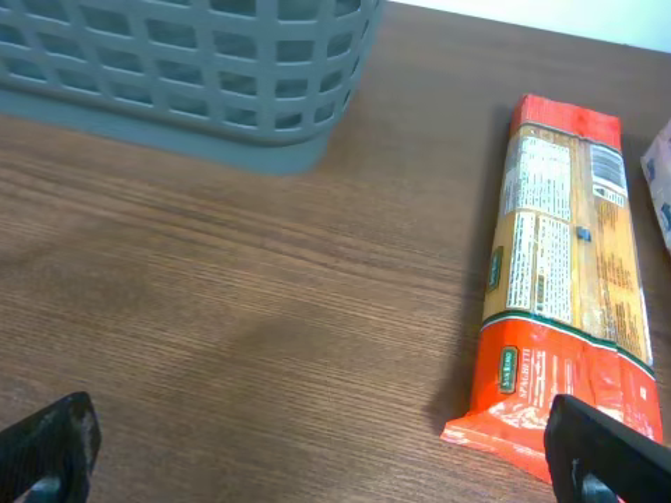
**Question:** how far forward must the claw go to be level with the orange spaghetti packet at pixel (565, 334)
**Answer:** Approximately 11.0 cm

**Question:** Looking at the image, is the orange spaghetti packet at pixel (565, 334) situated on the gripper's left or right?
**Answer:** Right

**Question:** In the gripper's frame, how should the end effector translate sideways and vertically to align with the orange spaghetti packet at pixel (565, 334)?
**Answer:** Right: 11.6 cm, down: 5.6 cm

